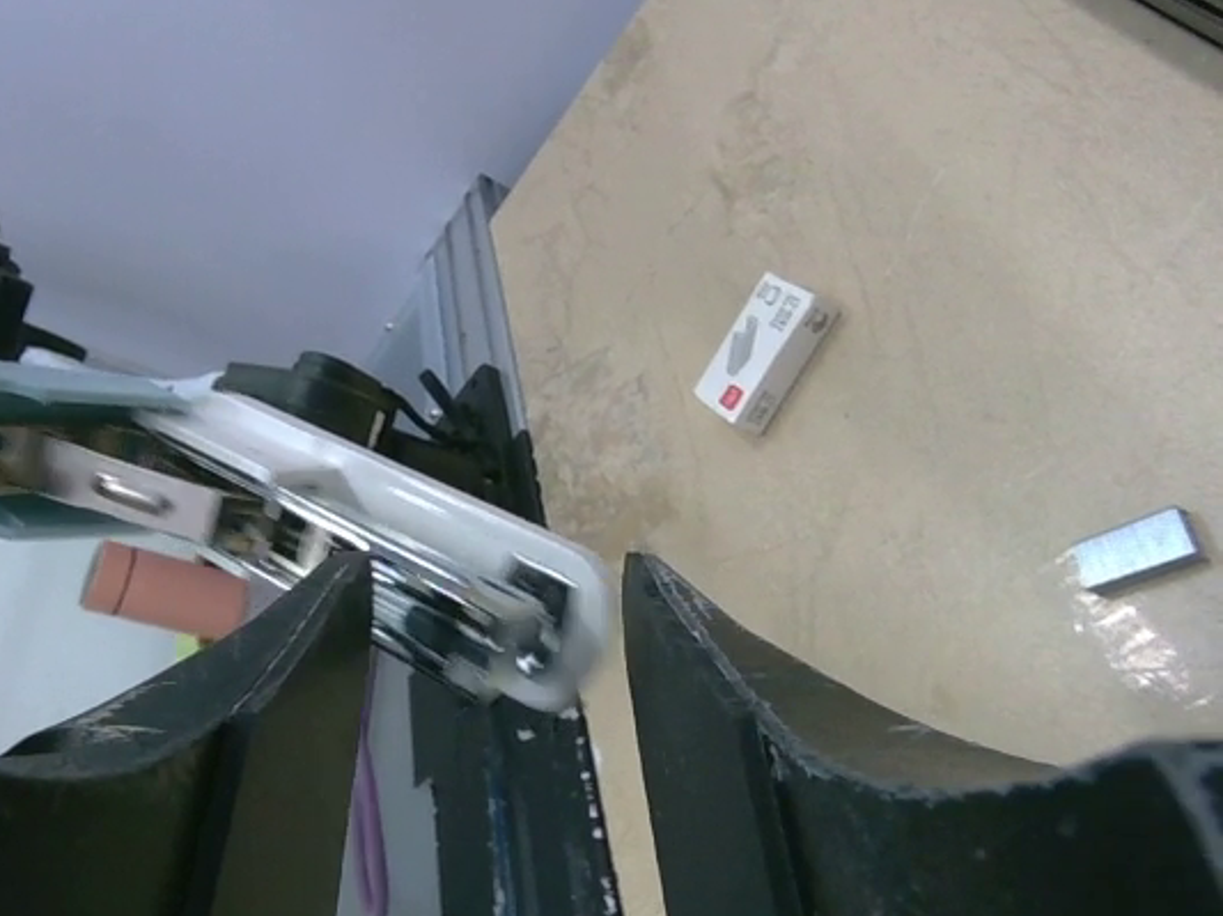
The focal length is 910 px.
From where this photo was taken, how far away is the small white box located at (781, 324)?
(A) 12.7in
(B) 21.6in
(A) 12.7in
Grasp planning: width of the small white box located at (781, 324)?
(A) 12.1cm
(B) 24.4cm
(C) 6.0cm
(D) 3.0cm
(D) 3.0cm
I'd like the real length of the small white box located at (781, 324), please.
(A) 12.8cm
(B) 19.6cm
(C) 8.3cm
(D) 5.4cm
(D) 5.4cm
